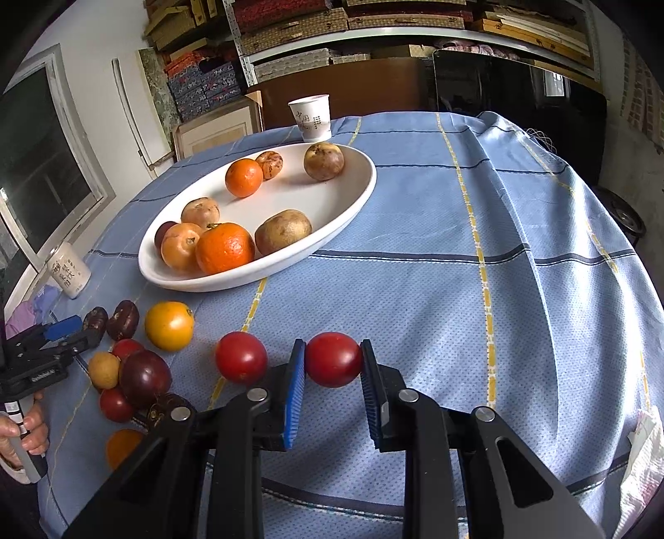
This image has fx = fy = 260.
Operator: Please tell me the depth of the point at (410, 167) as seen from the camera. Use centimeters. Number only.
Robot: 27.9
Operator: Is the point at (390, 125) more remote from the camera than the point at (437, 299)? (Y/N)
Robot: Y.
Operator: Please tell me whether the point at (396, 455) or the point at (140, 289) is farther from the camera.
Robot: point at (140, 289)
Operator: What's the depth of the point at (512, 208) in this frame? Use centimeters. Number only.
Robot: 17.9
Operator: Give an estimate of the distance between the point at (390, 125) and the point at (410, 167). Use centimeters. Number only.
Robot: 20.8
